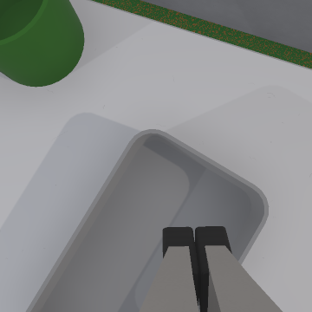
Q: What's the z-distance of the mug near <13, 56> from the camera? Measure in inches.
A: 9.5 inches
Q: Is pixel <207, 140> more in the foreground than pixel <168, 16>? (yes/no)
A: Yes
Q: How far does the camera sit from the tray near <137, 218>? Measure in inches.
A: 11.6 inches
Q: Depth reading at pixel <64, 84>? Measure in inches.
A: 12.2 inches
Q: Can you measure pixel <299, 86> to the tray near <137, 218>? Measure in inches.
A: 6.7 inches
Q: Please tell me the depth of pixel <305, 294> as seen from the camera. Measure in inches.
A: 11.3 inches
Q: Let me know the depth of pixel <299, 86>. Measure in inches.
A: 11.9 inches
